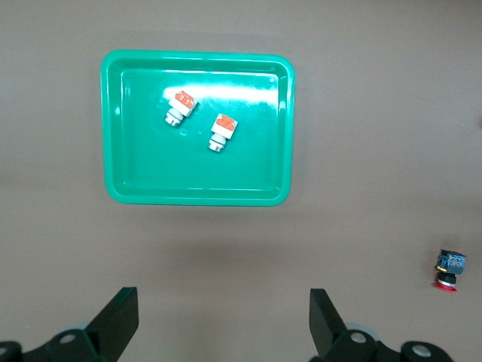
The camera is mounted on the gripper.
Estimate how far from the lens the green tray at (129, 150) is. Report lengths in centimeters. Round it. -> It's about 54cm away.
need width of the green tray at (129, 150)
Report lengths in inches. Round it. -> Best guess: 13in.
